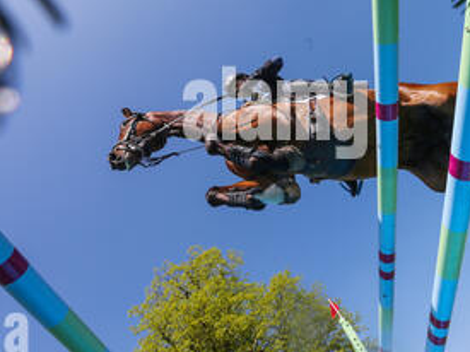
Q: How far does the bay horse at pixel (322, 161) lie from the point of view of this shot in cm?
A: 275
